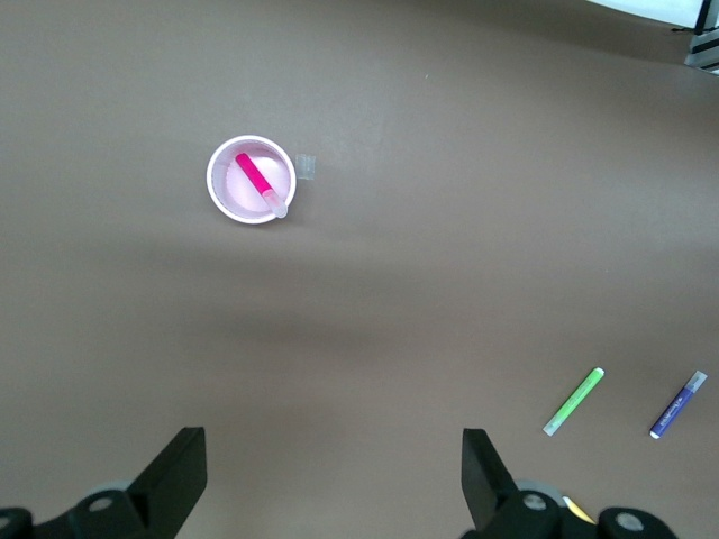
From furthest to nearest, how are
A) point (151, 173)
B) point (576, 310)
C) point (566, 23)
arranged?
point (576, 310)
point (566, 23)
point (151, 173)

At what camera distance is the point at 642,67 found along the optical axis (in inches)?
23.13

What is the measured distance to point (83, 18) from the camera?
48.2 cm

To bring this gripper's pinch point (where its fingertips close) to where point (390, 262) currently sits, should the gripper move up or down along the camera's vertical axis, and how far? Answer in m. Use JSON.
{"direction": "up", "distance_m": 0.079}

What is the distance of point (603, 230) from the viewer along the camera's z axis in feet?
2.061

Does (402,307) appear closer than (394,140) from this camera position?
No

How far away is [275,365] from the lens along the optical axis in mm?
596

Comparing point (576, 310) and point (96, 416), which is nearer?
point (96, 416)

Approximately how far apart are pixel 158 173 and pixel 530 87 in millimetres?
487

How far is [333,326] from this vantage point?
597mm

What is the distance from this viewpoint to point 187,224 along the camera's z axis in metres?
0.542

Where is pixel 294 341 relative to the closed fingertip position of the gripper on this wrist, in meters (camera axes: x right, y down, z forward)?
(-0.082, 0.030, 0.429)

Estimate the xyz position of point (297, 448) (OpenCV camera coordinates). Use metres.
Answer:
(-0.095, 0.251, 0.625)

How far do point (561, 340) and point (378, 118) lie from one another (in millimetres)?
422

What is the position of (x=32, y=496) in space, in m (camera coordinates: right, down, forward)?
(-0.445, 0.299, 0.582)

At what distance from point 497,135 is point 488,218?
0.110 meters

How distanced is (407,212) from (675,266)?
432mm

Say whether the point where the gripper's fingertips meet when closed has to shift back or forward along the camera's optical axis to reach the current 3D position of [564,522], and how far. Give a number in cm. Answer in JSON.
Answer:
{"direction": "back", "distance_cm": 6.6}

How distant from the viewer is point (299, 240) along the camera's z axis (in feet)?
1.861

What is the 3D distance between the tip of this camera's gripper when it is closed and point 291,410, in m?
0.475

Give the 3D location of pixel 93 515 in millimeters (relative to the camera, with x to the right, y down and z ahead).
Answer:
(-62, 56, 99)

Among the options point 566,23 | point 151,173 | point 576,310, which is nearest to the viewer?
point 151,173

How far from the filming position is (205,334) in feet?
1.879

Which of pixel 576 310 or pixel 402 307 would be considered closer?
pixel 402 307

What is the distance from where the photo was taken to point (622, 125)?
0.600 meters

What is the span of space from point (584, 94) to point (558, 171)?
105 millimetres

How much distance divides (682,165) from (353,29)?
0.506 meters
